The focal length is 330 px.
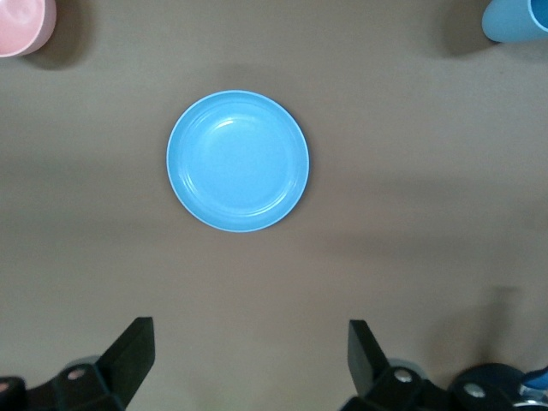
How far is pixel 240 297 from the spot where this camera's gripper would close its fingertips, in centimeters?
39.7

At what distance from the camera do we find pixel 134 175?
1.622ft

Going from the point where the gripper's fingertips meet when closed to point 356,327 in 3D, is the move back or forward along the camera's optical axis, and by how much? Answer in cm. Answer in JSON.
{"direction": "back", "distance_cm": 2.7}

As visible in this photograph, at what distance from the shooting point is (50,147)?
486 mm

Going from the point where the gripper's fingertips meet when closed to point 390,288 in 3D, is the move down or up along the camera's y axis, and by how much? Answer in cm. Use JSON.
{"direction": "down", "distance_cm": 7.2}

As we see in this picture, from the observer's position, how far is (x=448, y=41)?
16.93 inches

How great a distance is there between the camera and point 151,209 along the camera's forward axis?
20.02 inches

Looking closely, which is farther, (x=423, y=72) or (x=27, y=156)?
(x=27, y=156)

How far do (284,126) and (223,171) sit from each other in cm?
10.9

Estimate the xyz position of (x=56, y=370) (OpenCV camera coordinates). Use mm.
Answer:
(-406, 302, 605)

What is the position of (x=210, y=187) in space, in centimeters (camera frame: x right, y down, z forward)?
(-9.7, -2.9, 48.7)

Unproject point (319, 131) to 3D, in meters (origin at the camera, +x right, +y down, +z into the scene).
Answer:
(0.062, -0.106, 0.468)

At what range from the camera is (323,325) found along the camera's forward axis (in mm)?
558

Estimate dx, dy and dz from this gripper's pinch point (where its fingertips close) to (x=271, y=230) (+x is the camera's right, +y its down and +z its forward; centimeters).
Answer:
(0.4, -2.3, 34.8)

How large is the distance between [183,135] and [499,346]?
2.029 ft

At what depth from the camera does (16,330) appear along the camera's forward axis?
0.58 meters

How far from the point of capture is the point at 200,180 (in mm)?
484

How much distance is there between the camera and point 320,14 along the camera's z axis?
42.6cm

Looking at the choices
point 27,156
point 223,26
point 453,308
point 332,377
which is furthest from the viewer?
point 332,377

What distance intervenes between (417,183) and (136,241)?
17.30 inches

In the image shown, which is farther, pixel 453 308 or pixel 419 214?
pixel 453 308

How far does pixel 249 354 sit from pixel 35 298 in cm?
38.0

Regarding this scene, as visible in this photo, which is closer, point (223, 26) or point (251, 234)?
point (223, 26)

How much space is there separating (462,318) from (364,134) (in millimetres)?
351

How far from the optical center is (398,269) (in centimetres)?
52.3

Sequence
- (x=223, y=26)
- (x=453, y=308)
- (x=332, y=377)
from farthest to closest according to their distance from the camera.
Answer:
1. (x=332, y=377)
2. (x=453, y=308)
3. (x=223, y=26)

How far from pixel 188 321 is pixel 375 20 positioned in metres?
0.54
